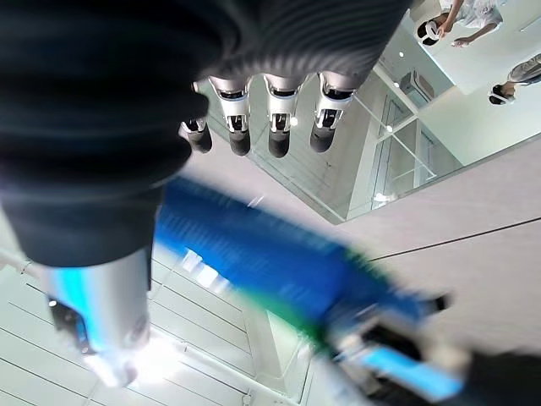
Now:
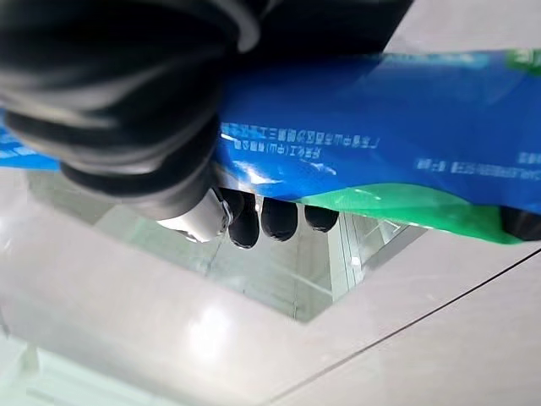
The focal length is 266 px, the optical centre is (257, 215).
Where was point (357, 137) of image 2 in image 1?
moved
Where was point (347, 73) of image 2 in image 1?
moved
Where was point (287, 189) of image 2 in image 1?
moved
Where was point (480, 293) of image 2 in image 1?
[523, 227]
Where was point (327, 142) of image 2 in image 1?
moved
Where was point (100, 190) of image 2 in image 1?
on the gripper
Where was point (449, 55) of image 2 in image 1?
moved
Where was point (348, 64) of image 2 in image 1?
moved
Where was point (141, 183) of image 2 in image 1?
on the gripper
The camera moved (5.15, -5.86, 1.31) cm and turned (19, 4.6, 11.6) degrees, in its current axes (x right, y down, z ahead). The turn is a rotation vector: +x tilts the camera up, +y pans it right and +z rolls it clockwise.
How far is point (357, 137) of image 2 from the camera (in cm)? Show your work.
Match in image 1: it moved, so can't triangulate
Depth by eye ≈ 7.2 cm
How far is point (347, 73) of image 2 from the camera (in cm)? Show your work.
Match in image 1: it moved, so can't triangulate
Depth by eye ≈ 7.2 cm
